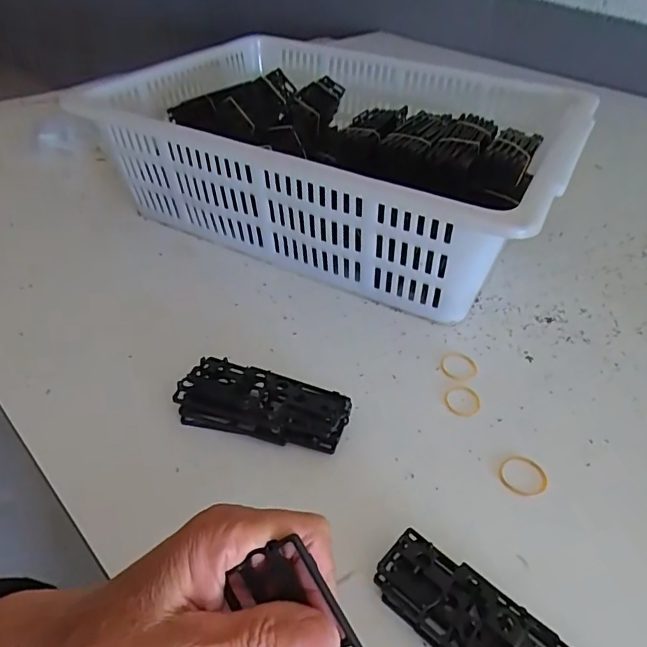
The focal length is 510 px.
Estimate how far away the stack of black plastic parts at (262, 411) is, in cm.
38.8
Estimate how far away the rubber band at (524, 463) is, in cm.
36.0
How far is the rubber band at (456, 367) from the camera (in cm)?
44.1
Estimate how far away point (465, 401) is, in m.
0.41
